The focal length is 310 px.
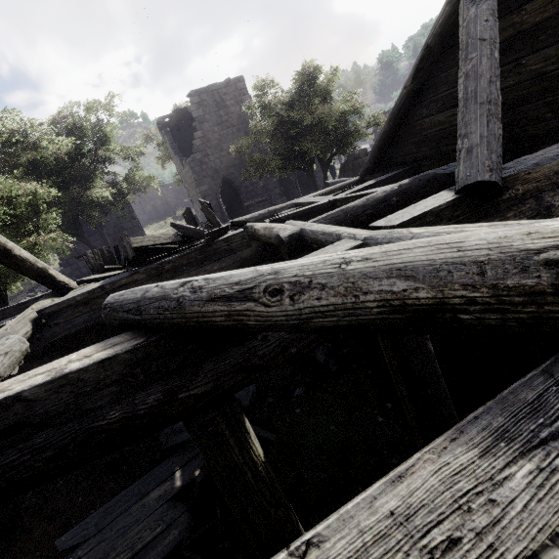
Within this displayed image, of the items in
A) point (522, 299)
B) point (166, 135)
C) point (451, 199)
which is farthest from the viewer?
point (166, 135)

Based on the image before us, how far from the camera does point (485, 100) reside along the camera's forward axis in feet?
12.3

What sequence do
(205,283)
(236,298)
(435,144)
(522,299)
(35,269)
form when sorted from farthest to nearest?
(435,144), (35,269), (205,283), (236,298), (522,299)

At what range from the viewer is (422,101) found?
7294 mm

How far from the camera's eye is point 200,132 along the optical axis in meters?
21.2

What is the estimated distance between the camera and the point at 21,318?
5.57m

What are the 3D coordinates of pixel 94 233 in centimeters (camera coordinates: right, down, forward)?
(-1195, -300, 1971)

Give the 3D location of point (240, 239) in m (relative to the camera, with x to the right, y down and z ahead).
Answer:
(-0.86, -0.87, 6.85)

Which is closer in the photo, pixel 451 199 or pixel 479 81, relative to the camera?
pixel 451 199

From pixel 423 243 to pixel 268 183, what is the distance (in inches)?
929

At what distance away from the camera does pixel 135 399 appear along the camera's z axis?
2.62 m

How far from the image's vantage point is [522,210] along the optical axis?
386 centimetres

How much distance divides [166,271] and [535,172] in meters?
6.05

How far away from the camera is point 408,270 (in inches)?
51.0

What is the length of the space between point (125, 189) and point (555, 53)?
1552cm

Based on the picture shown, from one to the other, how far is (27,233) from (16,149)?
16.8 ft

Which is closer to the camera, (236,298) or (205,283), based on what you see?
(236,298)

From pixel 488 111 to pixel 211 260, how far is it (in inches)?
201

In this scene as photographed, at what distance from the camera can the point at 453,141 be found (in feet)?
22.9

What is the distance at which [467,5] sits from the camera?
4504 mm

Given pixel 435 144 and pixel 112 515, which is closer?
pixel 112 515

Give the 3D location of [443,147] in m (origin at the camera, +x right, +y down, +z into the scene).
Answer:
(3.70, -3.01, 7.26)

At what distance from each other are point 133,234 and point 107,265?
14663mm
